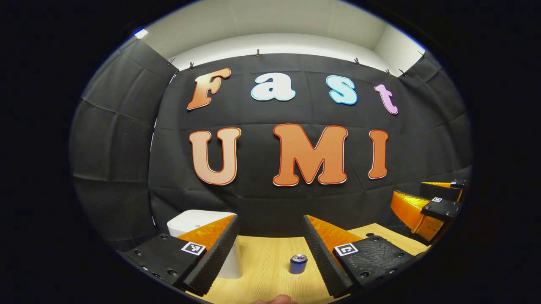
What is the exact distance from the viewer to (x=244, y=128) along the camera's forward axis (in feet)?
2.15

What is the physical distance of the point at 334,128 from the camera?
617mm

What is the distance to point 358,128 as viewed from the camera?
62.3cm

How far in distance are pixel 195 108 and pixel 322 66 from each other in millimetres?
886

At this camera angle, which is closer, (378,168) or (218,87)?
(378,168)

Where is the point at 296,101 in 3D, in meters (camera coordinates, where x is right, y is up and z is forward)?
(0.139, 0.324, 0.659)

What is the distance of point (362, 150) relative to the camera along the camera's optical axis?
0.61 metres

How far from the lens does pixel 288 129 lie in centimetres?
62.9

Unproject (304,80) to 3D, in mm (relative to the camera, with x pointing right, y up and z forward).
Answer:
(197, 498, 669)

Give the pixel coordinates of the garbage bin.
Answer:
(190, 219)

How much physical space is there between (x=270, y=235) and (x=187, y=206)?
1.744 feet

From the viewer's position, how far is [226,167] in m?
0.65

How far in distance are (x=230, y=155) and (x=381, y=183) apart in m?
0.90

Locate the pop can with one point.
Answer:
[298, 264]

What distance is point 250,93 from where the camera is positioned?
679mm

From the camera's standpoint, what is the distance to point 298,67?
0.68 metres

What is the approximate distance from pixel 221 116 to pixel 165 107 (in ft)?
1.63

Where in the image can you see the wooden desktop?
(261, 274)
